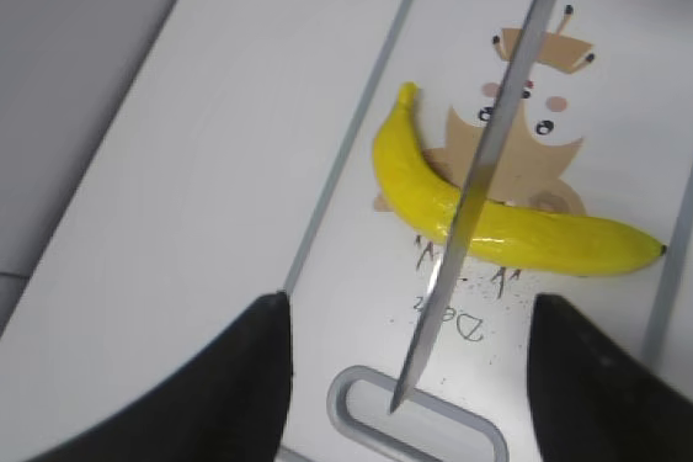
**Question:** Figure out the distance from the fingertips to the banana. Give it in centimeters.
**Answer:** 22.9 centimeters

